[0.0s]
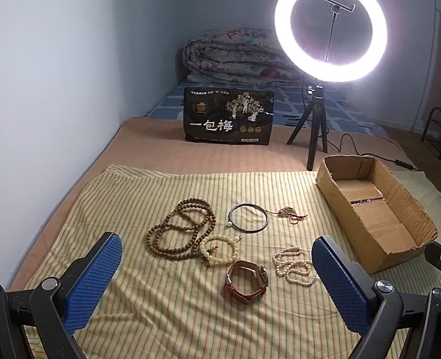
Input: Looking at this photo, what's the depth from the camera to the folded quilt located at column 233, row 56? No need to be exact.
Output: Roughly 1121 mm
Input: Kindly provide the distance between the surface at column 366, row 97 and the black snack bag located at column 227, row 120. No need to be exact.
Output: Roughly 1692 mm
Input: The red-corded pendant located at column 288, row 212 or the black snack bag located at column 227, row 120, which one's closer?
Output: The red-corded pendant
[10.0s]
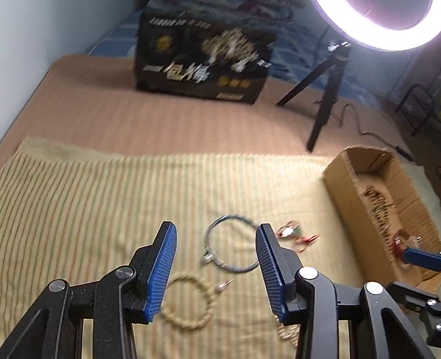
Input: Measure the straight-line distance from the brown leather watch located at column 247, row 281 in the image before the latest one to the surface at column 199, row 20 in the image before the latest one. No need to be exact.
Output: Roughly 1570 mm
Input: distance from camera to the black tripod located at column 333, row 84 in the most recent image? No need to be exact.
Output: Roughly 333 mm
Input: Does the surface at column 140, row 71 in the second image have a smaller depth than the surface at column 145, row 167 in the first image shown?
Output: Yes
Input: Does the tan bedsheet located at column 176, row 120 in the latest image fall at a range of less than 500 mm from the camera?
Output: Yes
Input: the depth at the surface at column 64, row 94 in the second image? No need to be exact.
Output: Roughly 333 mm
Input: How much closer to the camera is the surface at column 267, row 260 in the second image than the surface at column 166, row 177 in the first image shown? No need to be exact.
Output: 386 mm
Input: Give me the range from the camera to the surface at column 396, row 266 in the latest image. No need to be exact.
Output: Roughly 266 mm
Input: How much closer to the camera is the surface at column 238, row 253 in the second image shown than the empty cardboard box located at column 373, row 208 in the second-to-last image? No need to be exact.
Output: 161 mm
